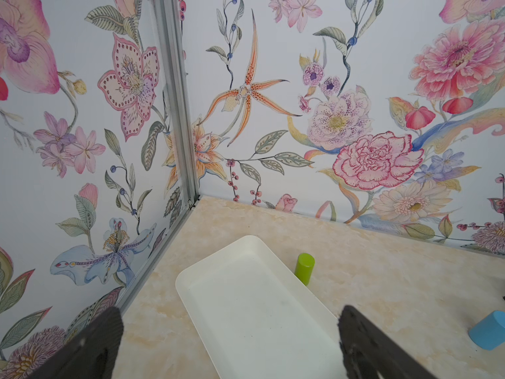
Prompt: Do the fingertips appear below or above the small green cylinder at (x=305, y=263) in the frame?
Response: below

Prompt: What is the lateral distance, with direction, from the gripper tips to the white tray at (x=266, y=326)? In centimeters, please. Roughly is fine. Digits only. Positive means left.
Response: -6

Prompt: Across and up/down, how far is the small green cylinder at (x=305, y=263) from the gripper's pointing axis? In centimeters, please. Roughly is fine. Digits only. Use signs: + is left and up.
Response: [-13, -20]

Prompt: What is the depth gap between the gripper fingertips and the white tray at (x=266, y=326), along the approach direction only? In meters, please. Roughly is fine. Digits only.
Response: 0.17

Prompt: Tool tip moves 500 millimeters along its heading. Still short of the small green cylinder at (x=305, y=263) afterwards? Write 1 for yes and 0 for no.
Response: 0

